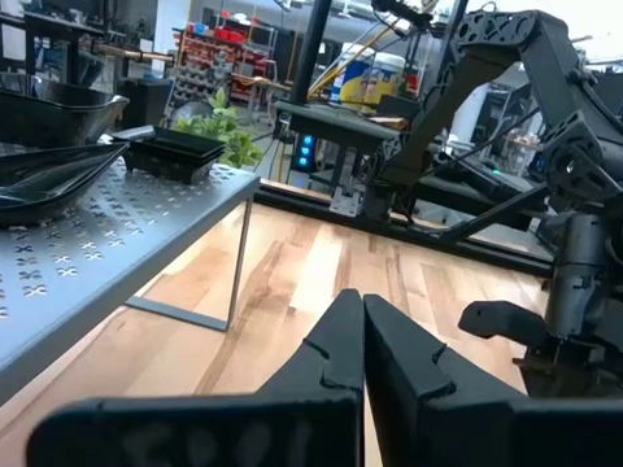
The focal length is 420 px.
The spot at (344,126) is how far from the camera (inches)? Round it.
44 in
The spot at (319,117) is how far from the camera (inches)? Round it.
44 in
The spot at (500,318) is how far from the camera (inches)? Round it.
13 in
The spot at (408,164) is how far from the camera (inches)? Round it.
28 in
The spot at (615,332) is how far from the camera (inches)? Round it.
12 in
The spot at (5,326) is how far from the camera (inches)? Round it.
5 in
